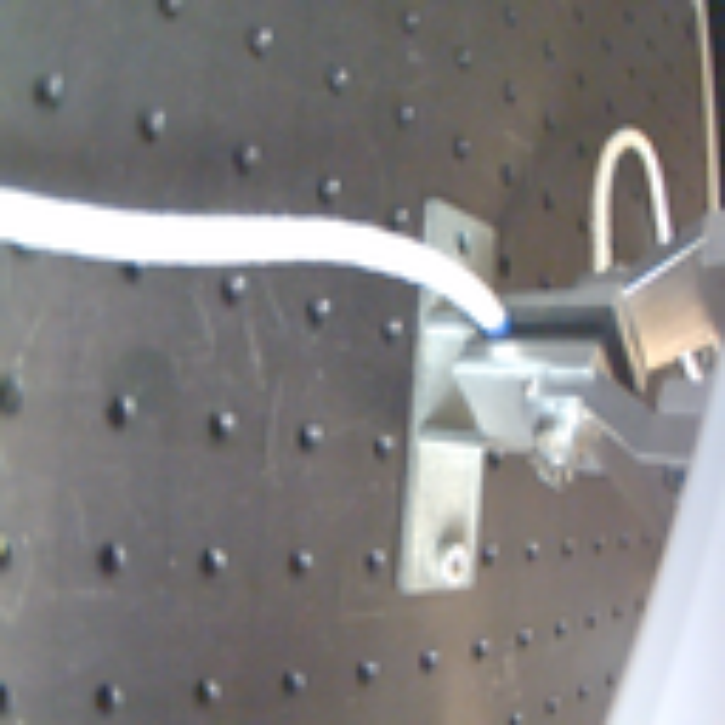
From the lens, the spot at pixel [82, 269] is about 11.8 cm away.
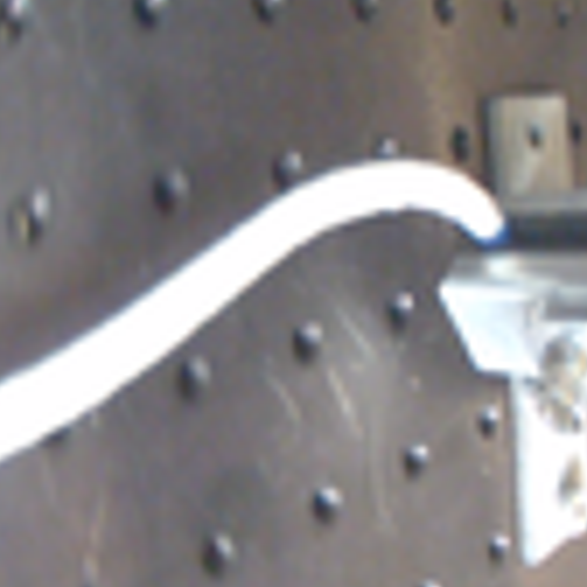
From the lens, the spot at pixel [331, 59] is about 14.4 cm away.
